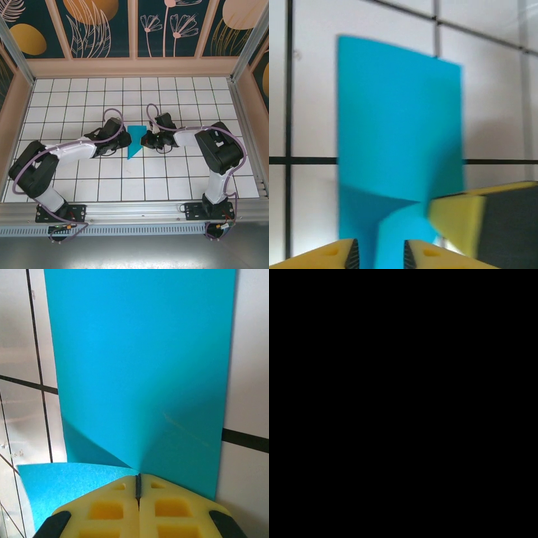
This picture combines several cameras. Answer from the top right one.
Query: Where along the depth axis is the paper at (398, 117), counting from the camera in inches? No need to be exact.
Result: 6 in.
Query: Before grasping the paper at (398, 117), what lateral and vertical alignment move is needed in inches? No need to be exact.
Result: 0 in right, 1 in up.
